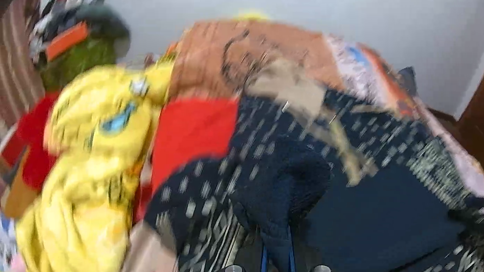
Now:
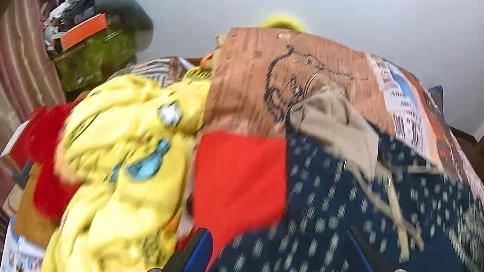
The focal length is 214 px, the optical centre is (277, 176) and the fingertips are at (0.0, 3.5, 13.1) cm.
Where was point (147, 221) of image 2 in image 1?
[114, 165]
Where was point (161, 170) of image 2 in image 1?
[128, 125]
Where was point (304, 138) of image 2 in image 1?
[255, 98]
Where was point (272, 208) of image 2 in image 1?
[219, 146]
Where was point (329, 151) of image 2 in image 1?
[274, 102]
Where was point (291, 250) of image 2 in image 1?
[234, 176]
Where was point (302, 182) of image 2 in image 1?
[247, 124]
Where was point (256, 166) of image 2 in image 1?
[207, 117]
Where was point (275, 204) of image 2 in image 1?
[222, 143]
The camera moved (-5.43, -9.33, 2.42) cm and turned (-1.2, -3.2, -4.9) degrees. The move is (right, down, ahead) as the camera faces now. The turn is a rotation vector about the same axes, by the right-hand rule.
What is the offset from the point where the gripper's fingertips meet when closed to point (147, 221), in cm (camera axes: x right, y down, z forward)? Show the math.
Same point in image 1: (114, 165)
Lens distortion: too large to triangulate
Estimated depth ~ 22.4 cm
Right of the camera ~ -15.9 cm
Down from the camera ~ 5.5 cm
From the fingertips = (right, down, depth) - fingertips = (-15.9, 5.5, 22.4) - (0.0, 3.5, 13.1) = (-15.9, 2.0, 9.3) cm
Between the fingers? no
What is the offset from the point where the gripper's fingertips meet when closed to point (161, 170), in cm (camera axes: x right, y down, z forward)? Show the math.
Same point in image 1: (128, 125)
Lens distortion: too large to triangulate
Estimated depth ~ 24.6 cm
Right of the camera ~ -14.9 cm
Down from the camera ~ -0.8 cm
From the fingertips = (right, down, depth) - fingertips = (-14.9, -0.8, 24.6) - (0.0, 3.5, 13.1) = (-14.9, -4.3, 11.5) cm
Between the fingers? no
